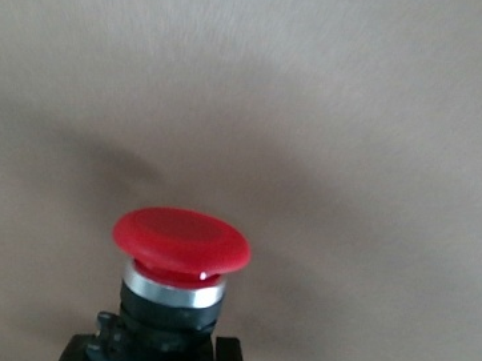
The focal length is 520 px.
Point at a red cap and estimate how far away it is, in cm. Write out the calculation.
Location: (181, 247)
Edge pixels: (113, 231), (245, 263)
Size in pixels = sqrt((245 - 113)**2 + (263 - 231)**2) = 136 px
Real size ~ 3.9 cm
Distance from the camera = focal length * real size / size in pixels = 520 * 3.9 / 136 = 14.9 cm
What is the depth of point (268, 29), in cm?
17.1
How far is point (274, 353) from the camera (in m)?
0.196
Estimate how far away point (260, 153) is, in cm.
18.0
